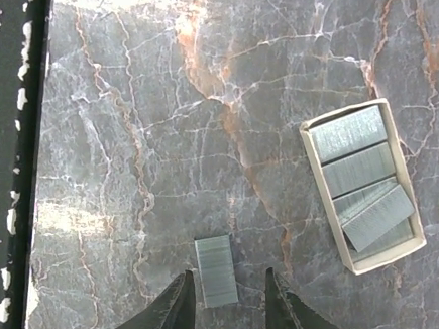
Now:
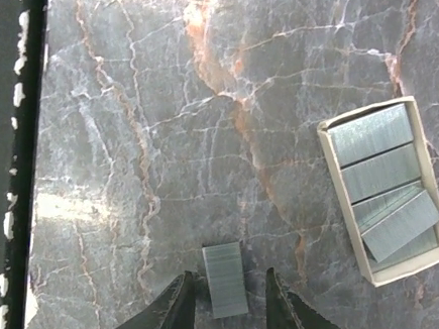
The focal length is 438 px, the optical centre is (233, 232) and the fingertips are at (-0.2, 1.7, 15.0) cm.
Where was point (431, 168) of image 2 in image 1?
[404, 164]
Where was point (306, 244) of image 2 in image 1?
[291, 237]
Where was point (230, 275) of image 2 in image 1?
[220, 266]
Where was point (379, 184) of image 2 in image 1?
[358, 179]
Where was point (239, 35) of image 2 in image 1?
[226, 44]
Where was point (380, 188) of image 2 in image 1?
[359, 183]
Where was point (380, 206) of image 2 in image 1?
[359, 200]
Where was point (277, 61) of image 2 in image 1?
[261, 67]
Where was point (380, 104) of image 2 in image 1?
[356, 106]
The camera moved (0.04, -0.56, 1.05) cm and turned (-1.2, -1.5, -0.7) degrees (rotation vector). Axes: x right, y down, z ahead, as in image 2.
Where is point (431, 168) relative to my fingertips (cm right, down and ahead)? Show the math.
Same point in image 1: (404, 164)
Lens distortion: small
Without the rotation = (404, 164) rotated by (1.2, 1.5, 0.7) degrees = (419, 156)
Parallax in x = 419 - 431 = -12 px
Pixels from centre = 419 - 233 = 186 px
Depth = (focal length * move right - pixels from centre * move ahead) / parallax = (438 * 0.04 - 186 * 1.05) / (-12) = (17.52 - 195.3) / (-12) = -177.78 / (-12) = 14.8 cm
Right of the camera = (x - centre x) * depth / focal length = (431 - 233) * 14.8 / 438 = 6.7 cm
Down from the camera = (y - centre y) * depth / focal length = (168 - 232) * 14.8 / 438 = -2.2 cm
Offset = (right, down, depth) - fingertips = (6.7, -2.2, 14.8) - (-0.2, 1.7, 15.0) = (6.9, -3.9, -0.2) cm
Between the fingers? no
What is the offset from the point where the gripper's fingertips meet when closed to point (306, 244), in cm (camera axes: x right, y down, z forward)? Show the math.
Same point in image 1: (291, 237)
Lens distortion: small
Without the rotation = (291, 237) rotated by (1.2, 1.5, 0.7) degrees = (303, 229)
Parallax in y = 229 - 244 = -15 px
Pixels from centre = 229 - 232 = -3 px
Depth = (focal length * move down - pixels from centre * move ahead) / parallax = (438 * (-0.56) - (-3) * 1.05) / (-15) = (-245.28 - (-3.15)) / (-15) = -242.13 / (-15) = 16.1 cm
Right of the camera = (x - centre x) * depth / focal length = (306 - 233) * 16.1 / 438 = 2.7 cm
Down from the camera = (y - centre y) * depth / focal length = (244 - 232) * 16.1 / 438 = 0.4 cm
Offset = (right, down, depth) - fingertips = (2.7, 0.4, 16.1) - (-0.2, 1.7, 15.0) = (2.9, -1.3, 1.1) cm
Between the fingers? no
